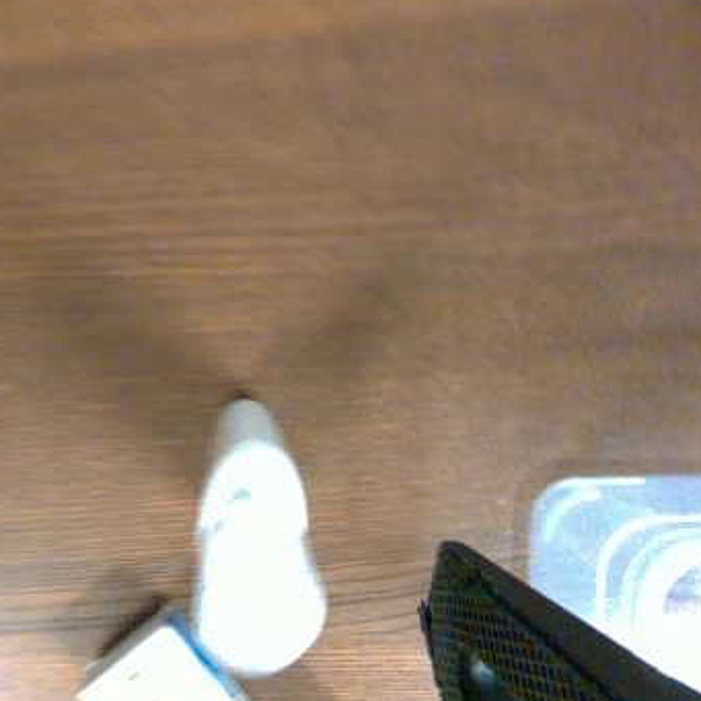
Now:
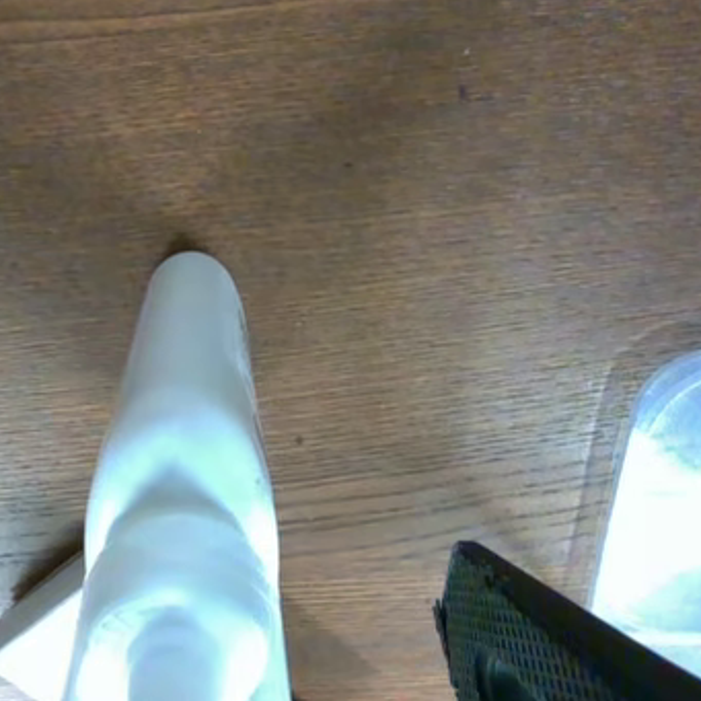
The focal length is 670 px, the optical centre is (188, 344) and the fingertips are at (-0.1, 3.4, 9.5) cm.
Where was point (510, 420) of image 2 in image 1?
[454, 525]
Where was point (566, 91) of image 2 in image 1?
[464, 318]
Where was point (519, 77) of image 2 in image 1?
[436, 309]
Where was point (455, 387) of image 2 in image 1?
[415, 499]
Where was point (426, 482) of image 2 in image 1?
[399, 570]
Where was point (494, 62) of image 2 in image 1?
[421, 301]
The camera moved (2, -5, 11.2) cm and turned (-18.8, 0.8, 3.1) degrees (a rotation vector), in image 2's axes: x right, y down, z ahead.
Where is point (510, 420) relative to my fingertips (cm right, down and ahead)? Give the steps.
Same point in image 1: (454, 525)
Lens distortion: small
Without the rotation = (454, 525) rotated by (18.8, -0.8, -3.1) degrees = (439, 287)
Parallax in y = 287 - 420 = -133 px
Pixels from centre = 287 - 344 = -57 px
Depth = (focal length * move down - pixels from centre * move ahead) / parallax = (670 * (-5) - (-57) * 11.2) / (-133) = (-3350 - (-638.4)) / (-133) = -2711.6 / (-133) = 20.4 cm
Right of the camera = (x - centre x) * depth / focal length = (510 - 188) * 20.4 / 670 = 9.8 cm
Down from the camera = (y - centre y) * depth / focal length = (420 - 344) * 20.4 / 670 = 2.3 cm
Offset = (right, down, depth) - fingertips = (9.8, 2.3, 20.4) - (-0.1, 3.4, 9.5) = (9.9, -1.1, 10.9) cm
Between the fingers? no
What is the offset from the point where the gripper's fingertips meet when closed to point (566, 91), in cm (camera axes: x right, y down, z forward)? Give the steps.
Same point in image 1: (464, 318)
Lens distortion: small
Without the rotation = (464, 318) rotated by (18.8, -0.8, -3.1) degrees = (465, 71)
Parallax in x = 465 - 566 = -101 px
Pixels from centre = 465 - 188 = 277 px
Depth = (focal length * move right - pixels from centre * move ahead) / parallax = (670 * 2 - 277 * 11.2) / (-101) = (1340 - 3102.4) / (-101) = -1762.4 / (-101) = 17.4 cm
Right of the camera ~ 9.9 cm
Down from the camera ~ -6.7 cm
Offset = (right, down, depth) - fingertips = (9.9, -6.7, 17.4) - (-0.1, 3.4, 9.5) = (10.0, -10.1, 7.9) cm
Between the fingers? no
